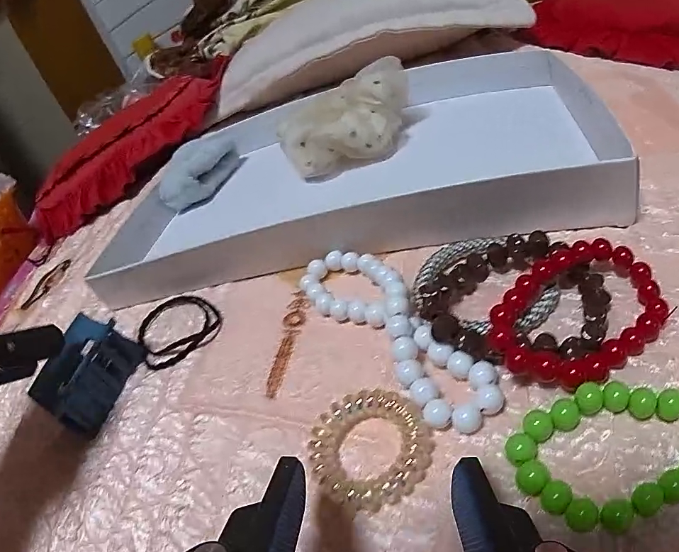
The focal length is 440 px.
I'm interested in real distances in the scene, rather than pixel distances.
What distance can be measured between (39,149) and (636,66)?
1.940 metres

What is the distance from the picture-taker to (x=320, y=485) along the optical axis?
13.0cm

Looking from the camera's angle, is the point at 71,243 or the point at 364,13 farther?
the point at 71,243

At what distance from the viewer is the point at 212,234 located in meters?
0.301

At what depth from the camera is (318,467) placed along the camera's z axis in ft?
0.437

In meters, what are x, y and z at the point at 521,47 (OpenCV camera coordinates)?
(0.180, -0.249, 0.386)

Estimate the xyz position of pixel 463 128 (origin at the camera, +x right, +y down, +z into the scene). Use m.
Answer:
(0.083, -0.105, 0.284)

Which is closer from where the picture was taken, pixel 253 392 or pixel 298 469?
pixel 298 469

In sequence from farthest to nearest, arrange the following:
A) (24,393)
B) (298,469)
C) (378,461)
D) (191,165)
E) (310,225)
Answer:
(191,165) → (24,393) → (310,225) → (378,461) → (298,469)

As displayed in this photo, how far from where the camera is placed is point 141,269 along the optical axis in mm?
251

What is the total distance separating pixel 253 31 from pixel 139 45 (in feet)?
1.783

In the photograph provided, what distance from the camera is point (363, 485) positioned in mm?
124

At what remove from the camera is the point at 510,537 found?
7.1 centimetres

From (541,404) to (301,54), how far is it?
0.458 m

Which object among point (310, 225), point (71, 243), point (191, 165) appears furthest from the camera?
point (71, 243)

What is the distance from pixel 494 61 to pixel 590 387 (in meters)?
0.293

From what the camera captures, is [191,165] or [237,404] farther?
[191,165]

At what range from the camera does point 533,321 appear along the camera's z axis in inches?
5.69

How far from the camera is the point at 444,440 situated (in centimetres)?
12.6

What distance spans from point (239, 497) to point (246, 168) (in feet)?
0.986

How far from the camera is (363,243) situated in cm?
20.7

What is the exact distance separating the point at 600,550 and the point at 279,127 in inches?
13.09

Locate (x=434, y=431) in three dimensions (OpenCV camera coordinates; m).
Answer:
(0.030, 0.049, 0.130)
